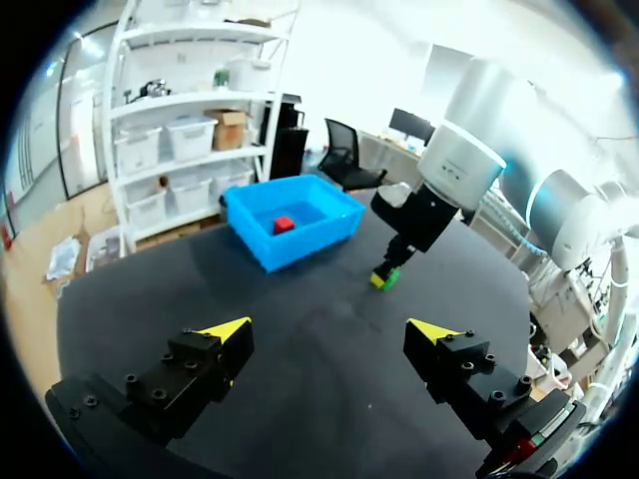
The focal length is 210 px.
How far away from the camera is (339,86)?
1998 mm

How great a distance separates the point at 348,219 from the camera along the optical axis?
400mm

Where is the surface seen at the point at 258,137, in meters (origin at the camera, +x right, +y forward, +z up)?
(-0.594, 1.545, 0.903)

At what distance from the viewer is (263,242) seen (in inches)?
11.50

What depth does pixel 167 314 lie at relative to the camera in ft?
0.690

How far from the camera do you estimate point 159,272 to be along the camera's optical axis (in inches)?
9.91

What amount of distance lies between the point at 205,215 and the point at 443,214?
1.488 meters

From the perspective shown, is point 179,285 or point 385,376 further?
point 179,285

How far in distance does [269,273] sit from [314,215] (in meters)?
0.207

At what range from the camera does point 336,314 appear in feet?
0.963

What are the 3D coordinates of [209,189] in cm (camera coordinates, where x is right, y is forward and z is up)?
(-85.4, 130.1, 39.4)

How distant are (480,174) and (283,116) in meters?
1.782

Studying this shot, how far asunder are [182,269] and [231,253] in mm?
91

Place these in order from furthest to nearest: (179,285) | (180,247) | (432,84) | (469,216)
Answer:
(432,84)
(469,216)
(180,247)
(179,285)

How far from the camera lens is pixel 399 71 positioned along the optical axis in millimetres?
2350

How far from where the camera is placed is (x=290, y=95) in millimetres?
1475

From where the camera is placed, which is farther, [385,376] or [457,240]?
[457,240]

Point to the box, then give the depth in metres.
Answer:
(261, 239), 0.293 metres
